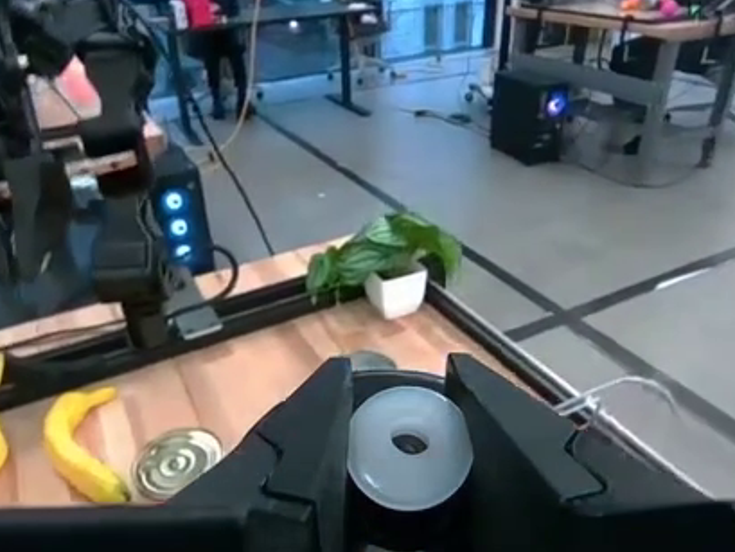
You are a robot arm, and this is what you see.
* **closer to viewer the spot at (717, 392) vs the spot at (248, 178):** The spot at (717, 392)
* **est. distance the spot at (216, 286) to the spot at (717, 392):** 1.75 m
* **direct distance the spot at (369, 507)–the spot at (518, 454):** 0.02 m
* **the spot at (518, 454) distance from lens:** 0.07 m
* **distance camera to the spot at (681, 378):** 1.97 m
